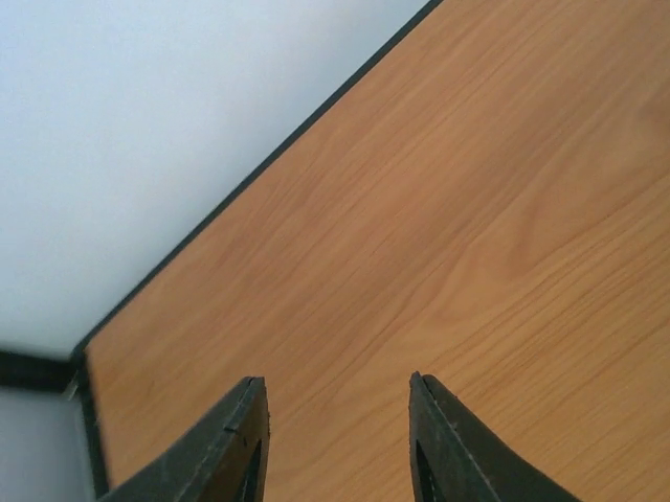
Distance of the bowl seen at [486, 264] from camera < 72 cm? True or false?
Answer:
I don't see the bowl anywhere in the frame.
